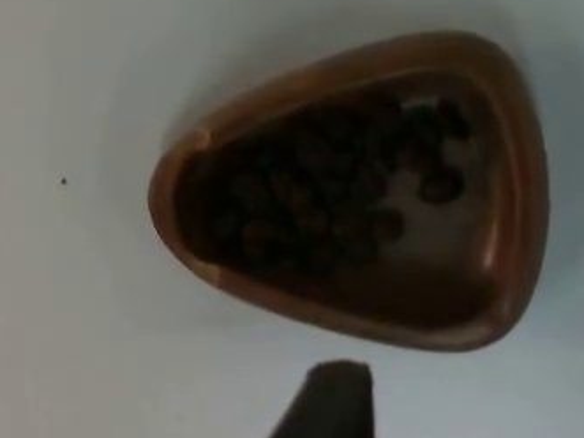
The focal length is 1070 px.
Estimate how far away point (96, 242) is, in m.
0.279
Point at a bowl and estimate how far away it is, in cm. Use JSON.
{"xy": [452, 283], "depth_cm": 27.1}
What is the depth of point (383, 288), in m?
0.271
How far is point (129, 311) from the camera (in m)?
0.280
